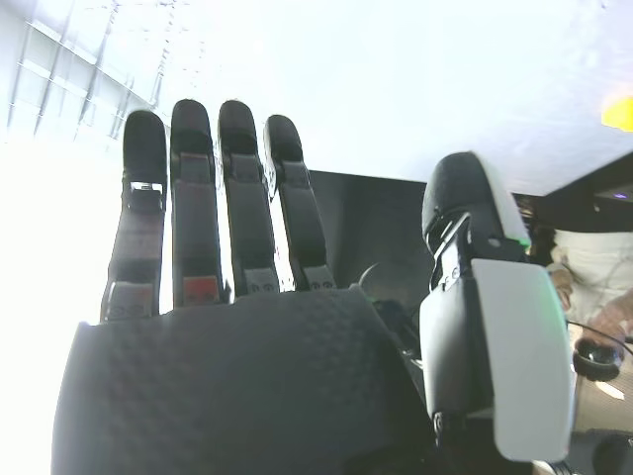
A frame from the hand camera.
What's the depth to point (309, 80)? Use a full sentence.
The estimated depth of point (309, 80) from the camera is 12.6 in.
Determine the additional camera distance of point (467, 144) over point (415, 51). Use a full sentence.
The difference in camera distance, point (467, 144) minus point (415, 51), is 5.5 in.
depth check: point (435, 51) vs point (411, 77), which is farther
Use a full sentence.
For point (435, 51) versus point (411, 77), the deeper object is point (411, 77).
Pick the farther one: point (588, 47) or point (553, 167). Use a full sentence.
Of the pair point (588, 47) and point (553, 167), the one farther out is point (553, 167).
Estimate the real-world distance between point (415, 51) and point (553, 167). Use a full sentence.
Measured in 3D, the distance from point (415, 51) to point (553, 167) is 10.8 in.
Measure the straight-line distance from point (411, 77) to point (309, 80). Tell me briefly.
Straight-line distance, point (411, 77) to point (309, 80): 4.0 in.
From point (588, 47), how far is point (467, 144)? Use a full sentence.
The distance separating point (588, 47) and point (467, 144) is roughly 7.2 in.
